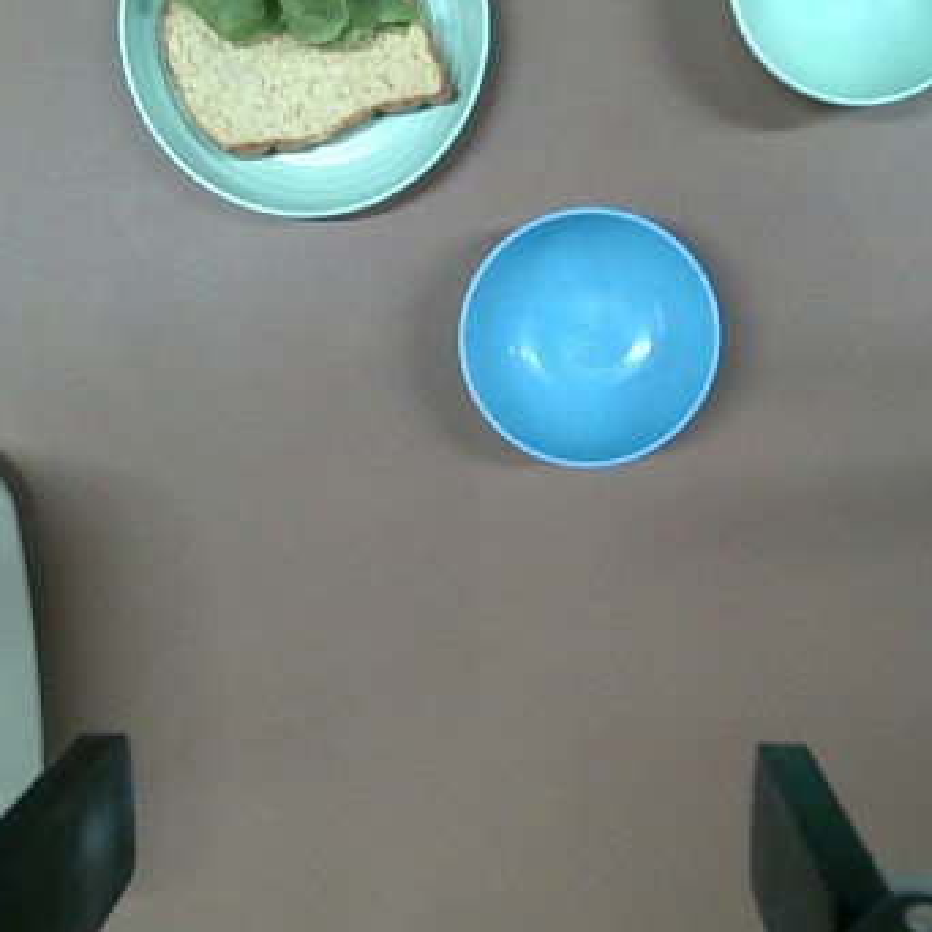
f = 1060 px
how much do we shift the wrist sideways to center the fingers on the blue bowl at pixel column 589, row 320
Report lengths in centimeters.
5.4 cm to the right
How far away along the pointing direction is the blue bowl at pixel column 589, row 320 from the gripper fingertips, in centimeters?
Roughly 43.2 cm
Relative to the claw's center line in the wrist camera, how far up or down is the blue bowl at pixel column 589, row 320, in centimeters?
7.0 cm up
